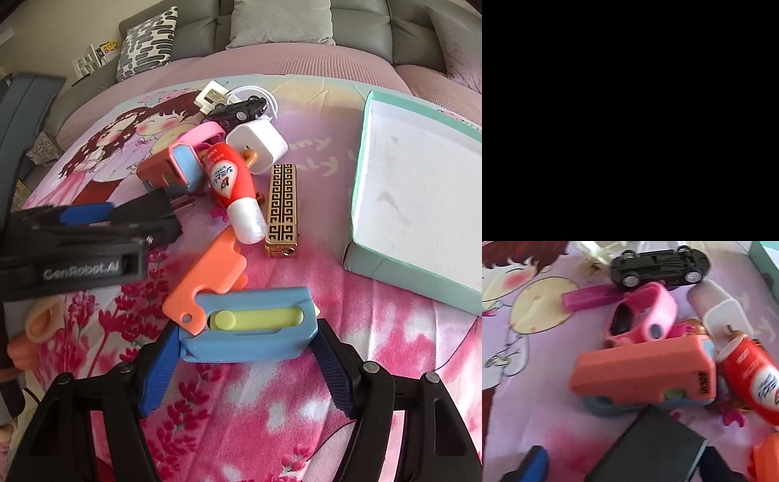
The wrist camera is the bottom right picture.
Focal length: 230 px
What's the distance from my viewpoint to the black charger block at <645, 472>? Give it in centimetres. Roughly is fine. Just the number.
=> 9
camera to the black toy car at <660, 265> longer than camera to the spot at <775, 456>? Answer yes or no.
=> Yes.
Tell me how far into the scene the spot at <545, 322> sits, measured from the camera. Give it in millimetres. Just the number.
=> 170
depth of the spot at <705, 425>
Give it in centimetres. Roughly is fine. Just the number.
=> 13
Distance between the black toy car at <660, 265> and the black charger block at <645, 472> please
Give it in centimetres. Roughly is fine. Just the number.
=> 14
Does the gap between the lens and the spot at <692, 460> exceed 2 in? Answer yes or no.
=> Yes.
